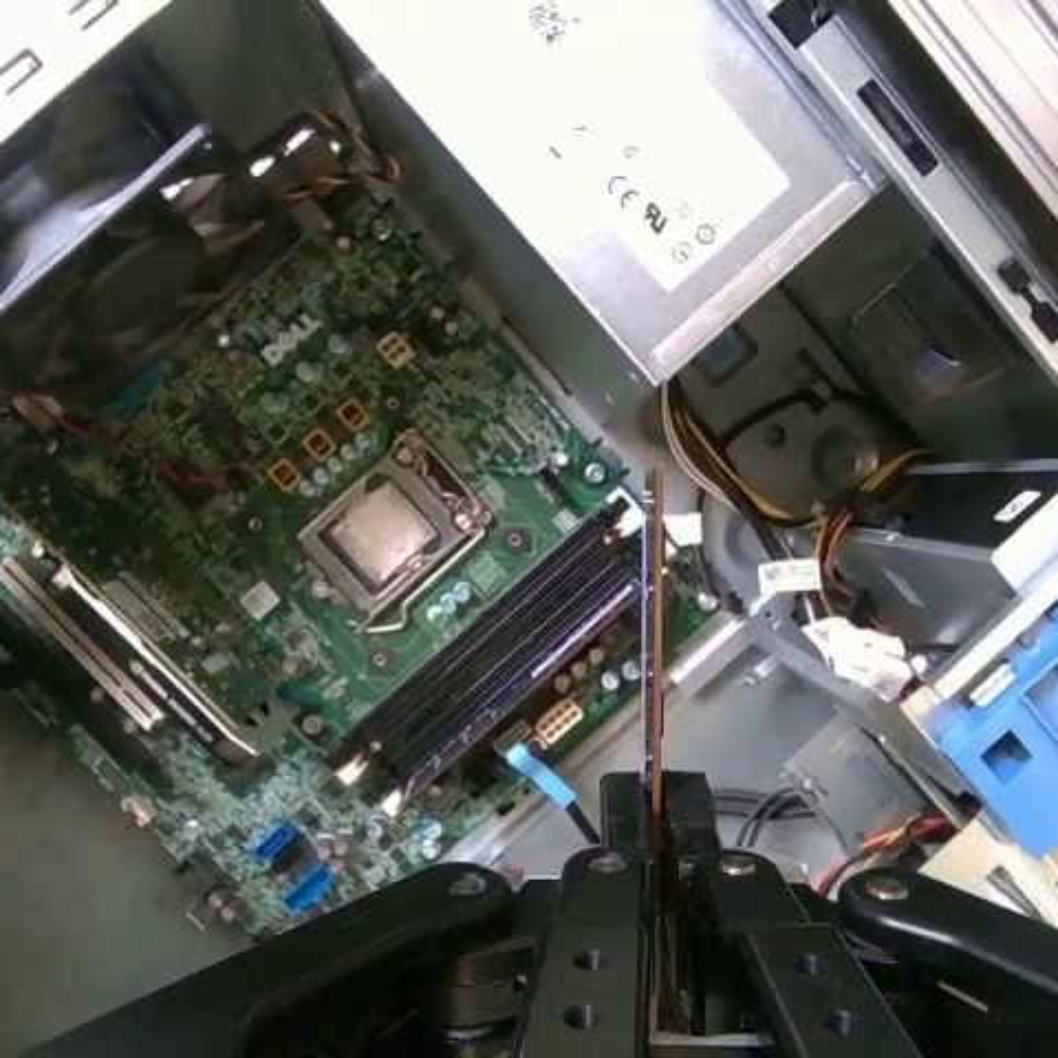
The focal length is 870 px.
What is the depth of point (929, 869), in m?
0.233
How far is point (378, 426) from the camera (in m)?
0.357
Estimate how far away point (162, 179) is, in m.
0.211
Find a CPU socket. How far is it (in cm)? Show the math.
Location: (408, 519)
Opposite edges: (336, 587), (455, 473)
Span in pixels = √((455 - 336)² + (587 - 473)²) = 165 px
True span ≈ 6.8 cm
Depth = focal length · true span / span in pixels = 870 · 6.8 / 165 = 35.9 cm
